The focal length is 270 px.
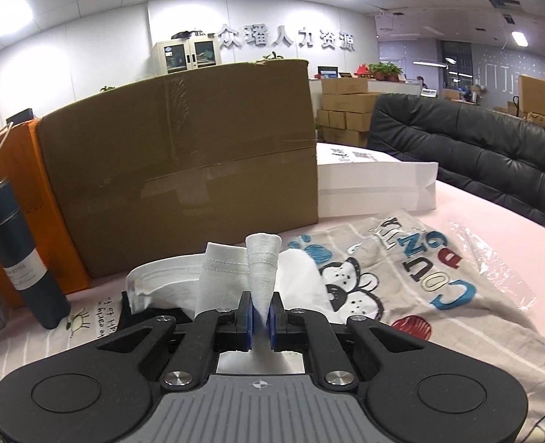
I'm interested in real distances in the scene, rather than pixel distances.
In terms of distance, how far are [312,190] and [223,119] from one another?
189 mm

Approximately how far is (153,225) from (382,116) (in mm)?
1692

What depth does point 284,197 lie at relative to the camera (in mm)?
447

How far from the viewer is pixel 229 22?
3.38 m

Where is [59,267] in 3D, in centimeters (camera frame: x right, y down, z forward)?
(-34.1, 7.1, 34.0)

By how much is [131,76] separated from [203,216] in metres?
3.77

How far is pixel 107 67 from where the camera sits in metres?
2.82

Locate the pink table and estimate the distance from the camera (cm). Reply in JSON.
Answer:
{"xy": [469, 205], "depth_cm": 50.1}

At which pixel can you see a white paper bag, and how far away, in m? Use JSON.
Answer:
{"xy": [373, 186], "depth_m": 0.493}

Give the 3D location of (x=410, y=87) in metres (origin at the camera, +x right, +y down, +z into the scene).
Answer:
(2.073, -1.996, 3.369)

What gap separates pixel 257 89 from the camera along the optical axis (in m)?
0.36

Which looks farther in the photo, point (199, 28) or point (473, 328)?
point (199, 28)

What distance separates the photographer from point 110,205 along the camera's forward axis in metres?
0.36

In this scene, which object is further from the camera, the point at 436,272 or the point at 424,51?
the point at 424,51

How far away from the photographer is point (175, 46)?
289.0cm

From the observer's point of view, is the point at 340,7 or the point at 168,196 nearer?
the point at 168,196

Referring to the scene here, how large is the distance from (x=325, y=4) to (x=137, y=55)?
3604 millimetres

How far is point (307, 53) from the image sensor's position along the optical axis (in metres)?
4.21

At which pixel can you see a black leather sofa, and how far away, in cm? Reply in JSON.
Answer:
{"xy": [469, 145], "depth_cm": 115.3}

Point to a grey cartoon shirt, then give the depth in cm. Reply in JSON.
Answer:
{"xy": [395, 282], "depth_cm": 31.2}

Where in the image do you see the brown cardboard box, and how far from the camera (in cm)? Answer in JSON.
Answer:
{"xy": [179, 164], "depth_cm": 37.2}

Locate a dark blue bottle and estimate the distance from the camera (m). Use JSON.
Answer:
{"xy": [24, 256], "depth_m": 0.248}

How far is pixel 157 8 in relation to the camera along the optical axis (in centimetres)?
279.0
